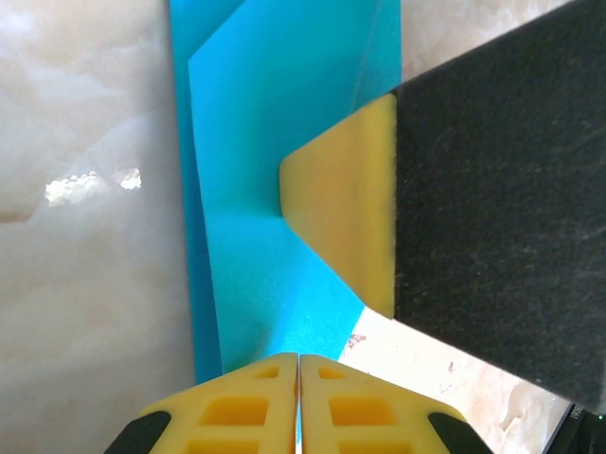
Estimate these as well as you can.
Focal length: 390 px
From the lens, point (500, 29) is about 196 mm away.
As the crow flies, point (306, 298) to point (130, 175) is 62 mm.
Between point (500, 29) and point (132, 40), the distance is 187 mm.
